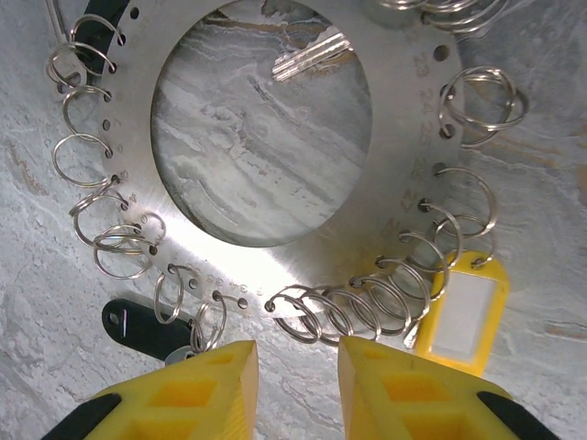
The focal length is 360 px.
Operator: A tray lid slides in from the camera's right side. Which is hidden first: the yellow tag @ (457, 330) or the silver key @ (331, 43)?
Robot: The yellow tag.
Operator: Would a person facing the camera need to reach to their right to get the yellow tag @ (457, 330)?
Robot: No.
